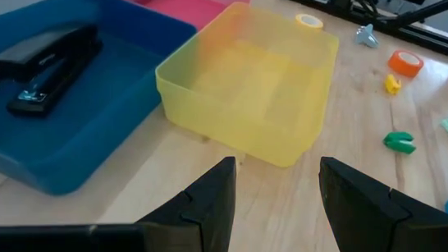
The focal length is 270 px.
1. Current distance from fingertips to the yellow tray at [257, 84]? Use m. Leave out the unit.
0.307
2. Left or right: where is the black stapler at [43, 66] relative to the jaws?
left
3. would 0.5 m of forward travel leave the gripper short of the black stapler at [43, 66]
no
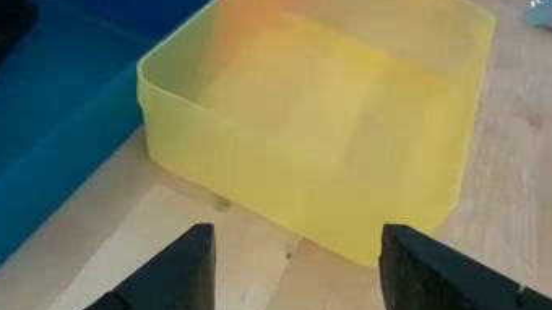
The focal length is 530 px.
4. Current distance from fingertips to the yellow bin at [322, 119]? Use m. Leave out the unit.
0.288
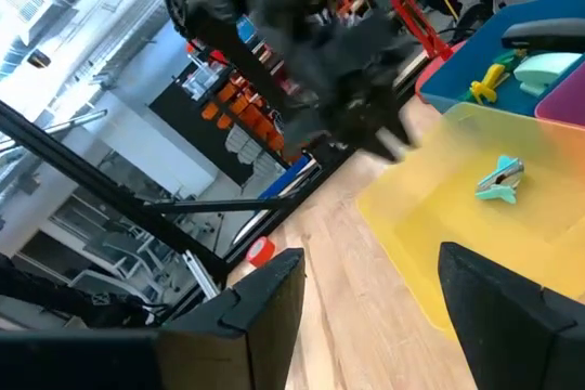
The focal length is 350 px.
5. Current distance from fingertips to the stapler at [553, 36]? Use m. Leave out the unit.
0.431
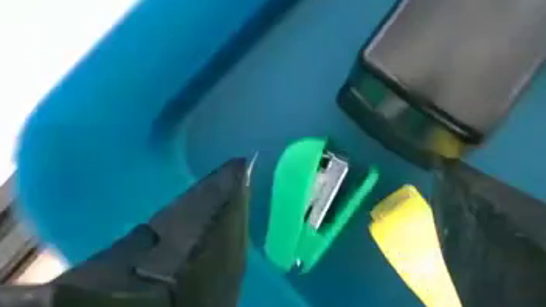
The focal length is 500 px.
6. Current distance from fingertips to the green stapler remover at [309, 208]? Use m. Leave out the unit.
0.031
